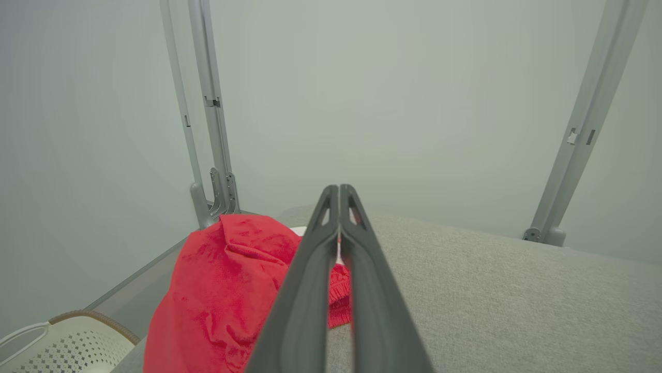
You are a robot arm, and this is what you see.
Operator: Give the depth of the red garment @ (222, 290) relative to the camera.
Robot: 23.1 cm
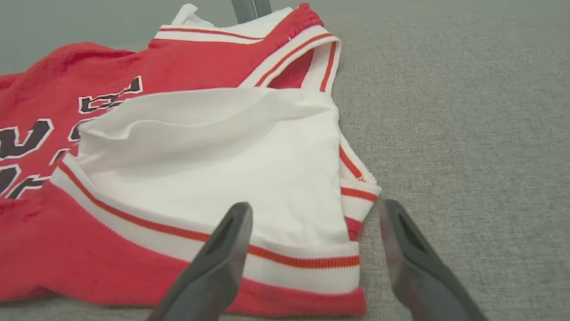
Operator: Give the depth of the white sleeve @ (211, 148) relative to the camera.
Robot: 17.4 cm
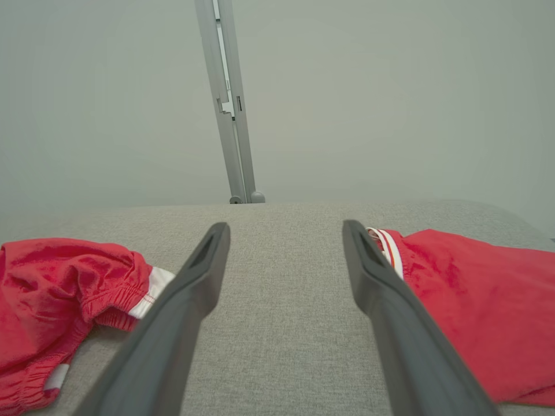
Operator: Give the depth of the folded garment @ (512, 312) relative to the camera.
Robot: 22.1 cm
